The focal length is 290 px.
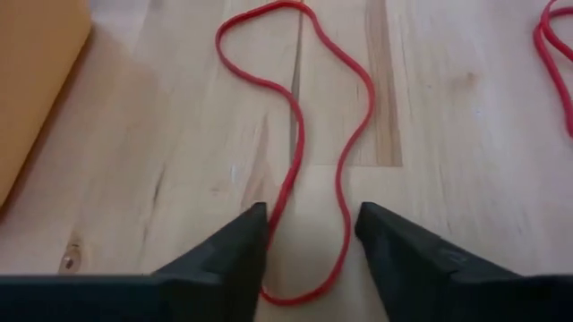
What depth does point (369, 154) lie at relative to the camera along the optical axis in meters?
0.117

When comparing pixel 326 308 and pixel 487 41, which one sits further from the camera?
pixel 487 41

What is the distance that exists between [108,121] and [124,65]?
3.1 centimetres

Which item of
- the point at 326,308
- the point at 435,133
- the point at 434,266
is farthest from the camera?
the point at 435,133

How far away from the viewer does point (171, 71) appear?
138 mm

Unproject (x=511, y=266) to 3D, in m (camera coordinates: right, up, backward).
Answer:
(0.076, -0.035, -0.097)

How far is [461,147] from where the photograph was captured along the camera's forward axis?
0.117 metres

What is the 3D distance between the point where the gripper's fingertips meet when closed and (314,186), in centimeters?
1.1

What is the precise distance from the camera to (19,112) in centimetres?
11.3

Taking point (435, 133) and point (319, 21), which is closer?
point (435, 133)

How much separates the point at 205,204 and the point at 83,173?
0.179 ft

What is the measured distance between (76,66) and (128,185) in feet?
0.241

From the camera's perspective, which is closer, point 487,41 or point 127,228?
point 127,228

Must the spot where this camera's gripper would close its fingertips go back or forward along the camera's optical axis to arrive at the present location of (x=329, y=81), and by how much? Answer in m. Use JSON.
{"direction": "forward", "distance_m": 0.021}

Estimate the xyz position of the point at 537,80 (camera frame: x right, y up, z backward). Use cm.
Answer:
(10.9, 3.6, -12.6)

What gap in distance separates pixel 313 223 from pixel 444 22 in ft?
0.390

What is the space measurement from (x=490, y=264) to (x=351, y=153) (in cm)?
6.4

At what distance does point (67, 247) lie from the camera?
0.354 feet

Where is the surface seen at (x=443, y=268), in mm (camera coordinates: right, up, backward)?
(32, -22, -60)

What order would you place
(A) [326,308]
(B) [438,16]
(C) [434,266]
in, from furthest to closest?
(B) [438,16] > (A) [326,308] > (C) [434,266]

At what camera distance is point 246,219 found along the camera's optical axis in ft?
0.293

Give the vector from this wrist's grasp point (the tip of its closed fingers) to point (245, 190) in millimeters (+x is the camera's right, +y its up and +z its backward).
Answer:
(-27, 8, -4)

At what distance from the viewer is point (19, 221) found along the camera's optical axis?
112 millimetres

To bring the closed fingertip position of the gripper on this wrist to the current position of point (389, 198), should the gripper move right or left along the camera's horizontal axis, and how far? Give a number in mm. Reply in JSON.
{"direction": "right", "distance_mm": 28}

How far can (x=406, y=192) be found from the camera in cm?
11.1

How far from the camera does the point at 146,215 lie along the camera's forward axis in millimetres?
112

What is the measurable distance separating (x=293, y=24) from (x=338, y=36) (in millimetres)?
24
